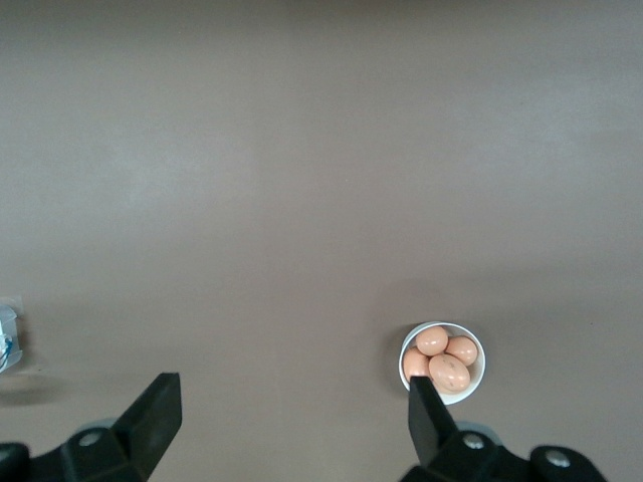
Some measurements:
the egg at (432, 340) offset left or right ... 16.3 cm right
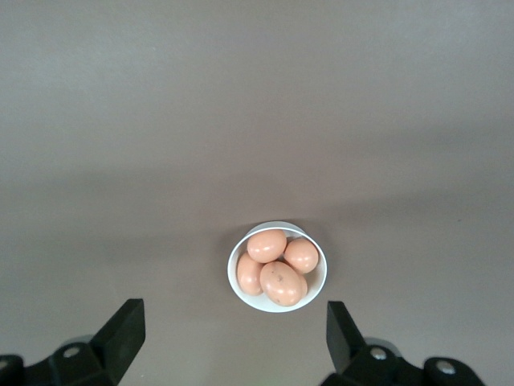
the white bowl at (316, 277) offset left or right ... 8.6 cm right
